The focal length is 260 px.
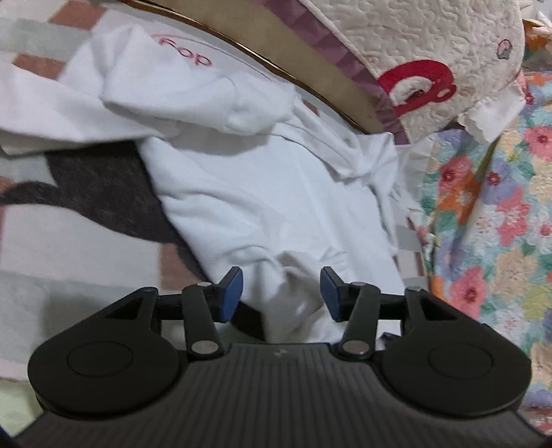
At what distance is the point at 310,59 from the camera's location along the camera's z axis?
0.413 m

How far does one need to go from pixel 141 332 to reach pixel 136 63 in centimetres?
21.0

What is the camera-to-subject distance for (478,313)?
21.60 inches

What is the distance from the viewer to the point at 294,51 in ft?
1.293

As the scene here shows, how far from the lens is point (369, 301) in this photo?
0.285 feet

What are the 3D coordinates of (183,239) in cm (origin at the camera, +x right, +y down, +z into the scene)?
(-8.0, 2.3, 20.3)

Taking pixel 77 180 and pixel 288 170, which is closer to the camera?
pixel 77 180

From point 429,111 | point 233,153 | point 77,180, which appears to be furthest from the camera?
point 429,111

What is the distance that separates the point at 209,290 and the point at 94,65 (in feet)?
0.802

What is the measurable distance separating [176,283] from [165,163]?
0.098m

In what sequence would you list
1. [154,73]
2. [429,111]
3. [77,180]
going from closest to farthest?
1. [77,180]
2. [154,73]
3. [429,111]

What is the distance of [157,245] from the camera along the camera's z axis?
18.5 centimetres

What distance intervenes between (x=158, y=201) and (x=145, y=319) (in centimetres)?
14.8

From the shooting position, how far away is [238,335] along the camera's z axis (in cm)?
19.3

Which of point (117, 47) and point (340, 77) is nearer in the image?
point (117, 47)

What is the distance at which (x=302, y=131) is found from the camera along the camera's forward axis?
36.0cm

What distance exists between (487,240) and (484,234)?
0.025 meters

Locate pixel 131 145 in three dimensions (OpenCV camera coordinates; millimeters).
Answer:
(-128, -57, 191)

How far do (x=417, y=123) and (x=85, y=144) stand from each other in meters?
0.696

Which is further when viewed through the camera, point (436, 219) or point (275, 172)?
point (436, 219)

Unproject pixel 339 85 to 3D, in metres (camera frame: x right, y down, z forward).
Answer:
(0.126, -0.262, 0.478)

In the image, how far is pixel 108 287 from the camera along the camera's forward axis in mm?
148

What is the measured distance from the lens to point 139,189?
189mm
